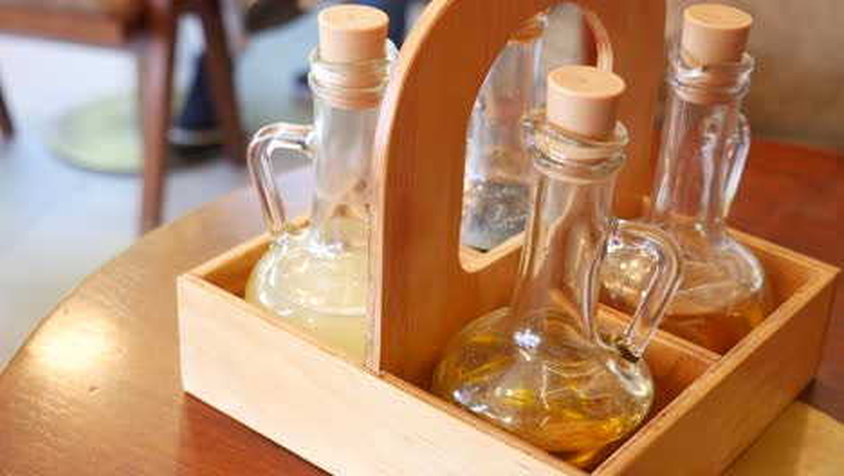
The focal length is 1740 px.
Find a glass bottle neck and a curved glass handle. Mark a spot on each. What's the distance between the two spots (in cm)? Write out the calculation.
Glass bottle neck: pixel (565, 231), depth ≈ 70.1 cm
Curved glass handle: pixel (655, 285), depth ≈ 71.6 cm
Difference across the image ≈ 4.4 cm
Depth difference = 71.6 - 70.1 = 1.5 cm
Total distance = sqrt(difference across the image^2 + depth difference^2) = sqrt(4.4^2 + 1.5^2) = 4.6 cm
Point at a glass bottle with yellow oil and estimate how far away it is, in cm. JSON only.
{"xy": [559, 291], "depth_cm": 71.6}
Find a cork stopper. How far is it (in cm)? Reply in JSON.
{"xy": [583, 101], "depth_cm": 66.0}
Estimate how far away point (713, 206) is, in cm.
79.4
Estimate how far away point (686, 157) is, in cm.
78.8
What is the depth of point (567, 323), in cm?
72.2
